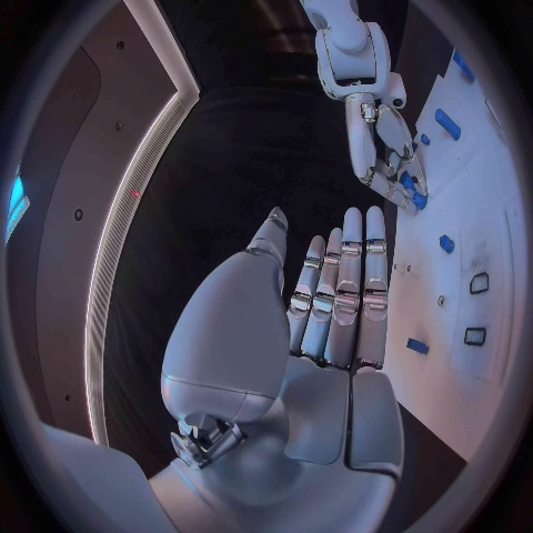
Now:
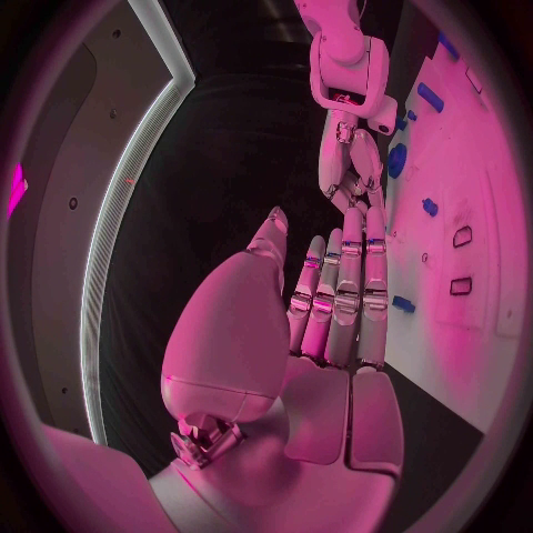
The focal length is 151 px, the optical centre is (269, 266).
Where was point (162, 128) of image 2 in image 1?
[167, 140]
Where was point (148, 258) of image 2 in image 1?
[152, 272]
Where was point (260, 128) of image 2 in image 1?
[264, 141]
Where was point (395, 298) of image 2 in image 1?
[410, 340]
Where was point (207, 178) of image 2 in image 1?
[211, 193]
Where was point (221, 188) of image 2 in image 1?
[226, 204]
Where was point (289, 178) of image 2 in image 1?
[295, 194]
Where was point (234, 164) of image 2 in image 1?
[239, 180]
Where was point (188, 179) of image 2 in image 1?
[192, 193]
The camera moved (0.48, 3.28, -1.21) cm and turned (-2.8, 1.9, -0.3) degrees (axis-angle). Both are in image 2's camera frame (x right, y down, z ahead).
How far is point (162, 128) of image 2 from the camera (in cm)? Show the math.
Match in image 1: (167, 140)
Lens distortion: too large to triangulate
Depth by eye: about 105.7 cm
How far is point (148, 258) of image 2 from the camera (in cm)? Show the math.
Match in image 1: (152, 272)
Lens distortion: too large to triangulate
Depth by eye: about 79.3 cm
